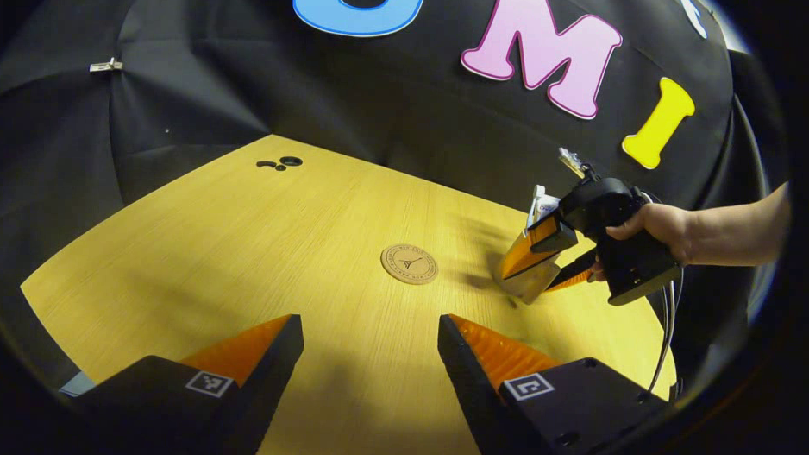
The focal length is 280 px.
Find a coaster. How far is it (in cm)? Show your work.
Pixel: (407, 262)
Opposite edges: (382, 250), (435, 277)
Span in the image = sqrt((435 - 382)^2 + (277 - 250)^2) = 59 px
Actual span ≈ 9.0 cm
Distance = focal length * actual span / span in the image = 280 * 9.0 / 59 = 42.7 cm
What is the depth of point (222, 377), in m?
0.068
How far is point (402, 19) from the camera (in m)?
0.442
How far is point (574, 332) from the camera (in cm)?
31.0
